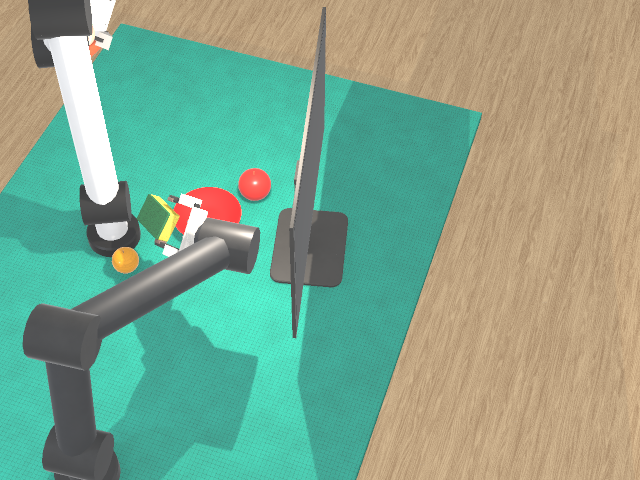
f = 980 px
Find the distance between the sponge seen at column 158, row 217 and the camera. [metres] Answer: ~2.16 metres.
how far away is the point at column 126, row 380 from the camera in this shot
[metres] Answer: ~2.13 metres.
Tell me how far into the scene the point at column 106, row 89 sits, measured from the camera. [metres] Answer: ~2.67 metres.
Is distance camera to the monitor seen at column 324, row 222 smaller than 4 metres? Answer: Yep.
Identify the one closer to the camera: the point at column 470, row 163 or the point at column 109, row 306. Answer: The point at column 109, row 306.
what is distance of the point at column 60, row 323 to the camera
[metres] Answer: ~1.68 metres.
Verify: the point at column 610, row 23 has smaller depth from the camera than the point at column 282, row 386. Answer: Nope.
